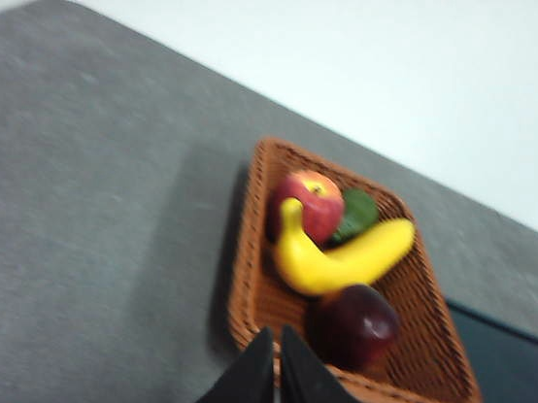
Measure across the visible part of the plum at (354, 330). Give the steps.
True size ≈ 6.0 cm
Edges: (322, 298), (381, 356)
Size in the image = √((381 - 322)² + (356 - 298)²) = 83 px
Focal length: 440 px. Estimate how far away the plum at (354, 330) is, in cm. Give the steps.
Distance from the camera = focal length · true size / size in the image = 440 · 6.0 / 83 = 31.8 cm
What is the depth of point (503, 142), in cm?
76.3
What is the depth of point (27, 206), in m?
0.329
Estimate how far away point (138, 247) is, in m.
0.352
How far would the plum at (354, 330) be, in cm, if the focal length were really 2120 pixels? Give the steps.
Distance from the camera = focal length · true size / size in the image = 2120 · 6.0 / 83 = 153.3 cm
